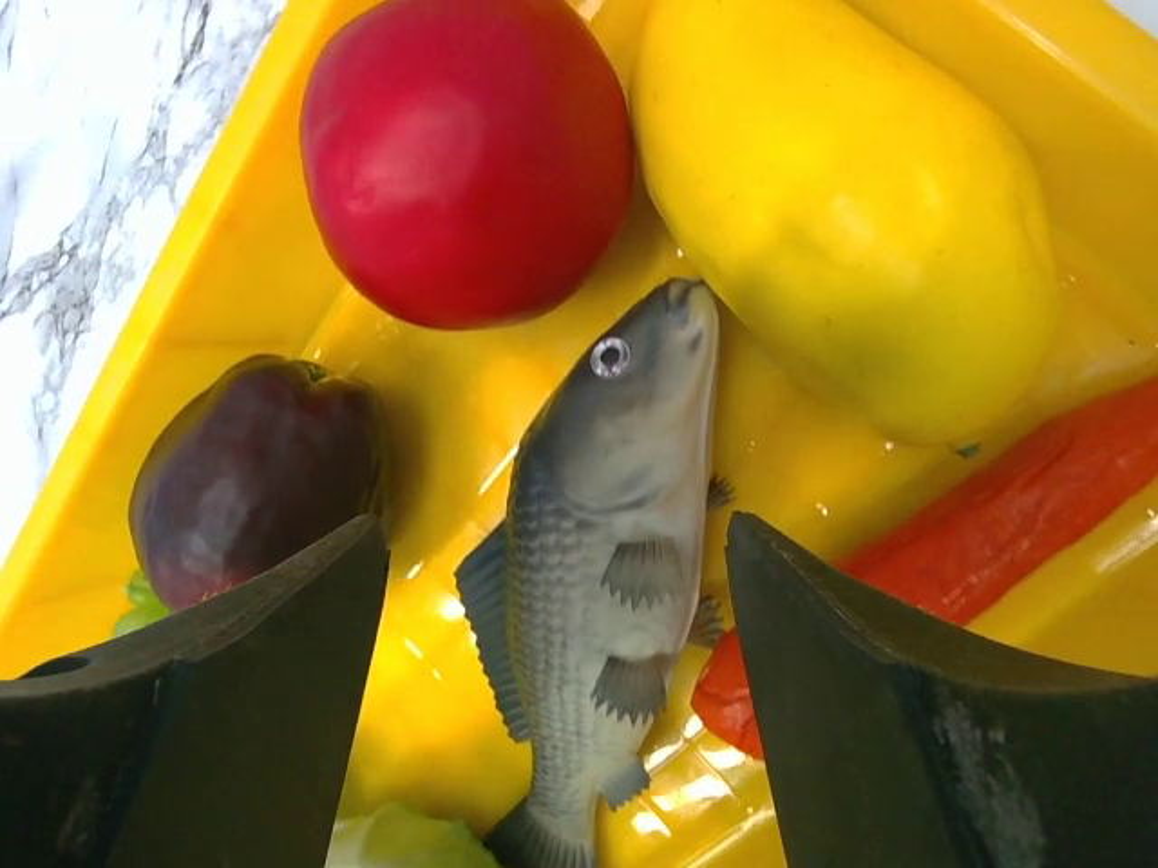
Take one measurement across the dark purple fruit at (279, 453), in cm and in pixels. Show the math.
Real size ≈ 7.5 cm
Endpoints: (131, 524), (381, 405)
Size in the image = √((381 − 131)² + (524 − 405)²) = 277 px
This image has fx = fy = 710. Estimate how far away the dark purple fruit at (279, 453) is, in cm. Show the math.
Distance = focal length × real size ÷ size in the image = 710 × 7.5 ÷ 277 = 19.2 cm
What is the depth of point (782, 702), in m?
0.110
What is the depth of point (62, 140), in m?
0.283
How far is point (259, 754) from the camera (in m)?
0.091
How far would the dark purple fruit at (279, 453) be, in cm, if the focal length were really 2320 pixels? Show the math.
Distance = focal length × real size ÷ size in the image = 2320 × 7.5 ÷ 277 = 62.8 cm
